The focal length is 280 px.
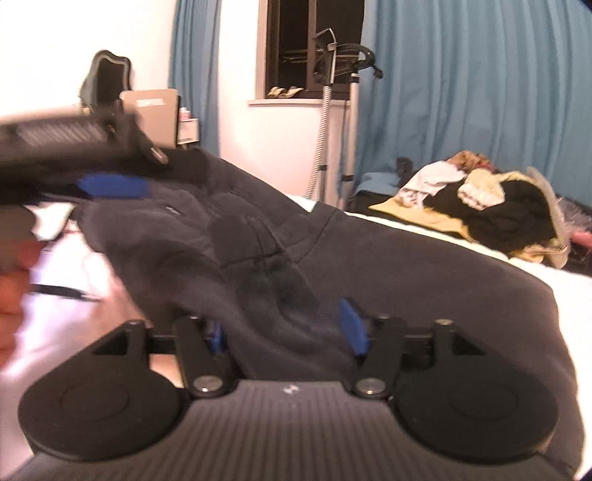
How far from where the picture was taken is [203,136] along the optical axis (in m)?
1.671

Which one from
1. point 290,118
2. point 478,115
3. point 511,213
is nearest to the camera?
point 511,213

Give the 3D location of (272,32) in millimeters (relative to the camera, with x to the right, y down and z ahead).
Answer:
(-116, -1317, 1396)

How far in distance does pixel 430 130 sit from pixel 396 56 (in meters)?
0.391

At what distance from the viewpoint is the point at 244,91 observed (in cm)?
154.2

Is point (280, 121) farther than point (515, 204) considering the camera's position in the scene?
Yes

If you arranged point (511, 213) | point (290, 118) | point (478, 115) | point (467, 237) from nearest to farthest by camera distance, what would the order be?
point (511, 213)
point (467, 237)
point (478, 115)
point (290, 118)

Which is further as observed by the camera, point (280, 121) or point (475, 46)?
point (280, 121)

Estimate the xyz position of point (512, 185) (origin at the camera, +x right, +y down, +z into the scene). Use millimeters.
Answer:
(774, -186, 715)

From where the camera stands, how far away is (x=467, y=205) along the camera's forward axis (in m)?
0.770

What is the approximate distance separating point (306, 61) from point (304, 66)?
0.125ft

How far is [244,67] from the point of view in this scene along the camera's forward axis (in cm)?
148.0

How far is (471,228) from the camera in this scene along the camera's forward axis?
29.55 inches

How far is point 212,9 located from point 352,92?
127.4 cm

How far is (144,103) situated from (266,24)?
97.0 centimetres

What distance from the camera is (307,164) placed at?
5.014ft

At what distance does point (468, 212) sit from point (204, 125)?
5.218ft

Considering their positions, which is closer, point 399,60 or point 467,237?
point 467,237

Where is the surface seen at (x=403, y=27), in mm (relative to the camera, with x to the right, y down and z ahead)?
(533, -995, 931)

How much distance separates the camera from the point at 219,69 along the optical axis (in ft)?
5.068

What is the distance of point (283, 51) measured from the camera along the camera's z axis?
1445 millimetres

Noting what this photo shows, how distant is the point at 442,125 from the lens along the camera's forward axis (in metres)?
1.078

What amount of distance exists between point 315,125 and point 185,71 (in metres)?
1.017
